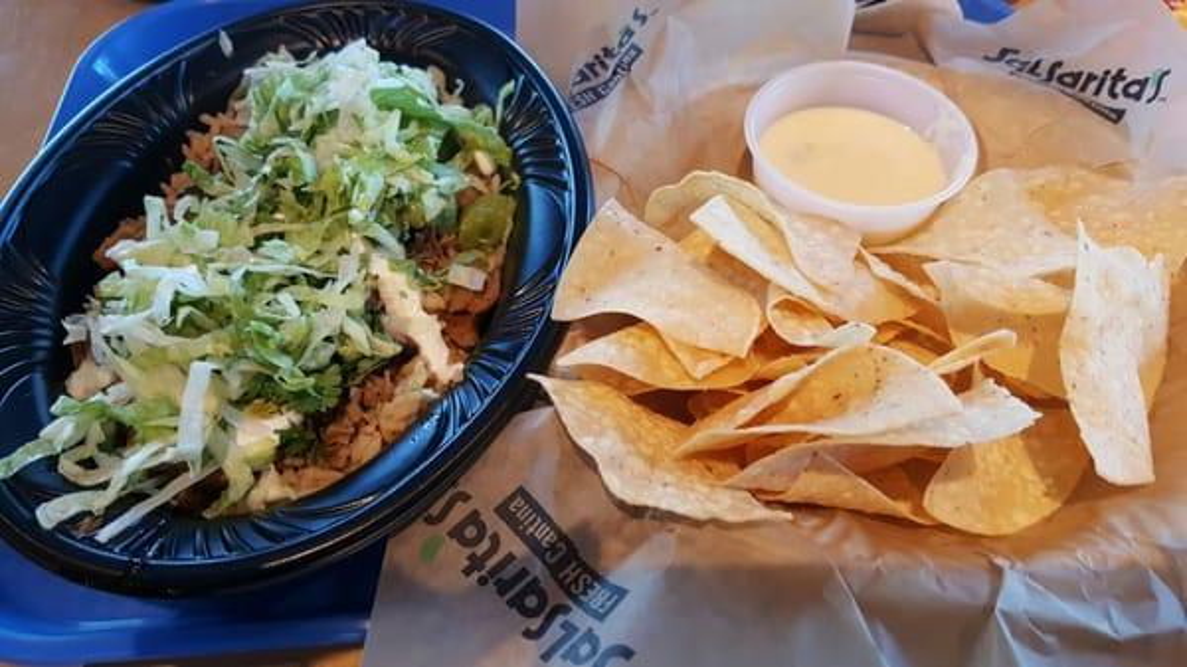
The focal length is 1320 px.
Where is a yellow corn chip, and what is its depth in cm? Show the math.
Pixel: (1116, 355)
Opposite edges: (1114, 248), (1116, 483)
Apparent span = sqrt((1116 - 1114)**2 + (483 - 248)**2) = 235 px
Physical span ~ 6.1 cm
Depth = focal length * physical span / apparent span = 1320 * 6.1 / 235 = 34.3 cm
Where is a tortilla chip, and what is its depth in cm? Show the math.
Pixel: (839, 400)
Opposite edges: (681, 446), (940, 379)
Apparent span = sqrt((940 - 681)**2 + (446 - 379)**2) = 268 px
Physical span ~ 7.0 cm
Depth = focal length * physical span / apparent span = 1320 * 7.0 / 268 = 34.5 cm
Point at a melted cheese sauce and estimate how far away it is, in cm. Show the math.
Pixel: (853, 155)
Opposite edges: (762, 135), (946, 177)
Apparent span = sqrt((946 - 762)**2 + (177 - 135)**2) = 189 px
Physical span ~ 6.2 cm
Depth = focal length * physical span / apparent span = 1320 * 6.2 / 189 = 43.3 cm
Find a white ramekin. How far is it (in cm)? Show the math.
Pixel: (875, 99)
Opposite edges: (746, 111), (976, 163)
Apparent span = sqrt((976 - 746)**2 + (163 - 111)**2) = 236 px
Physical span ~ 7.8 cm
Depth = focal length * physical span / apparent span = 1320 * 7.8 / 236 = 43.6 cm
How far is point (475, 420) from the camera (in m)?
0.348
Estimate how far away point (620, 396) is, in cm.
36.3
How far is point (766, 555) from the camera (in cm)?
33.2
